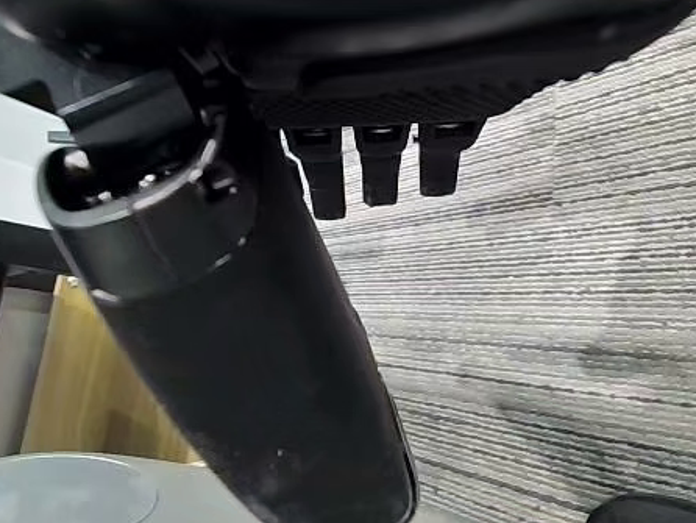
Please tell me the depth of pixel <453, 208> as seen from the camera. Answer in a sentence. Its depth is about 59.9 centimeters.
Looking at this photo, what's the depth of pixel <267, 270>? Tell me briefly. Close to 6.4 centimeters.
From the camera, how far is pixel <651, 352>? Tell me briefly. 42.6 centimeters, roughly.
Which lies at the greater depth: pixel <398, 102> or pixel <5, 467>? Answer in a sentence. I'd go with pixel <5, 467>.
